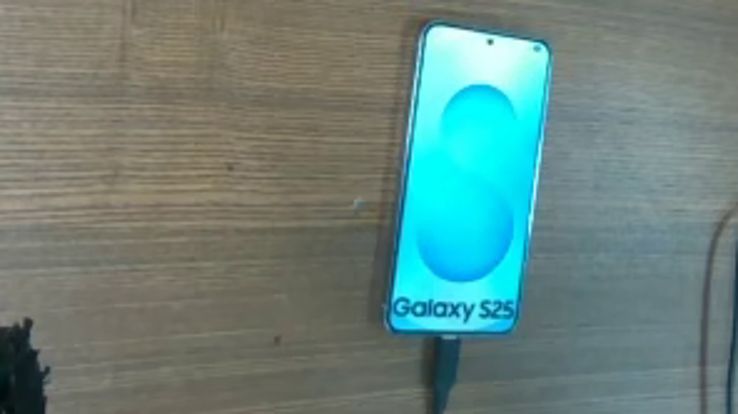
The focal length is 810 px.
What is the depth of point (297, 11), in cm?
36.0
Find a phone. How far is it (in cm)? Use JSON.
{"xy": [479, 81], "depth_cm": 38.8}
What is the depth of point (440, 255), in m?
0.383
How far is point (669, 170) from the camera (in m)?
0.448
